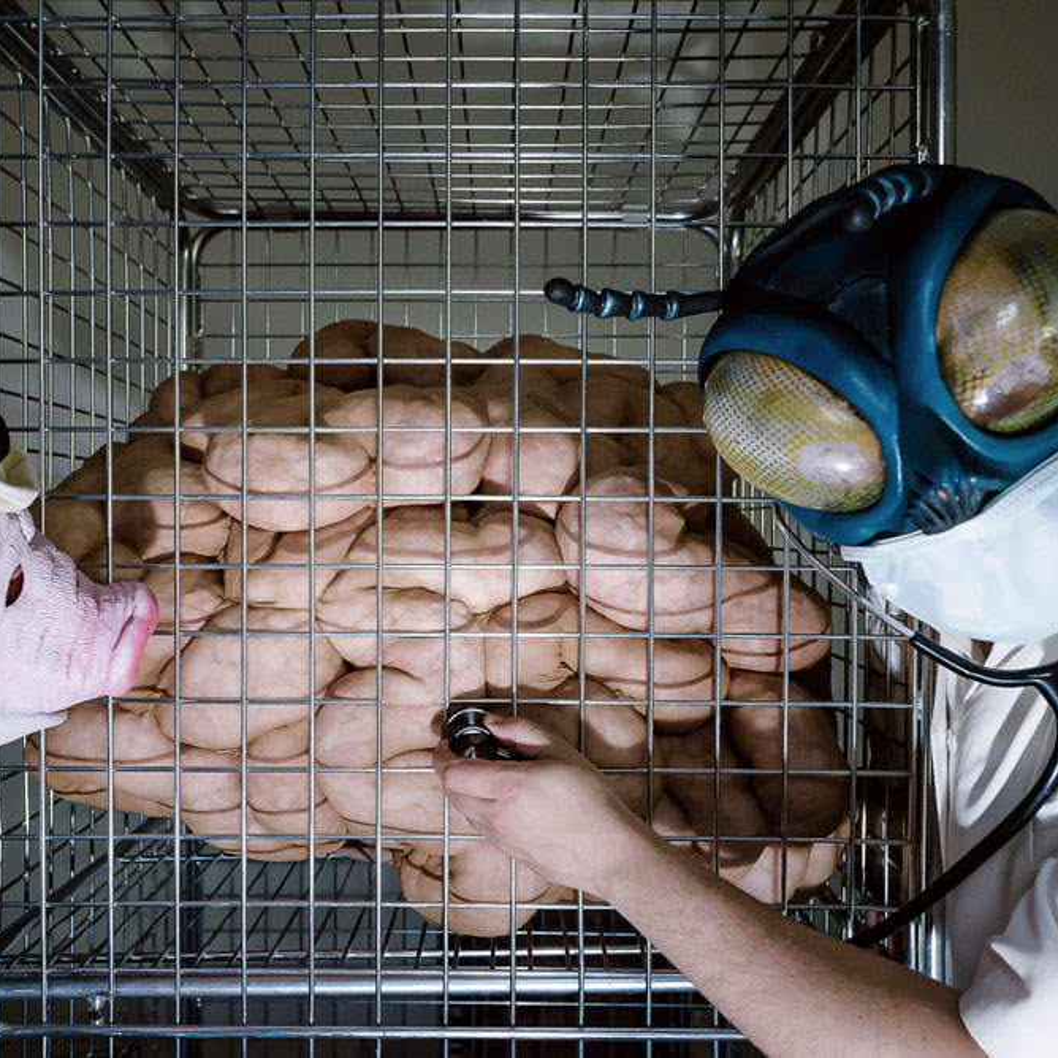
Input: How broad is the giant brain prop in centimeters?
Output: roughly 68.2 cm
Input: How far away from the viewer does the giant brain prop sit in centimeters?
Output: roughly 86.4 cm
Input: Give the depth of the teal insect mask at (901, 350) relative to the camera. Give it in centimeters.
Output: roughly 59.1 cm
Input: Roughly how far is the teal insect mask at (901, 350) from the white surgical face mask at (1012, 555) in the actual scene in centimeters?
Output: roughly 17.6 cm
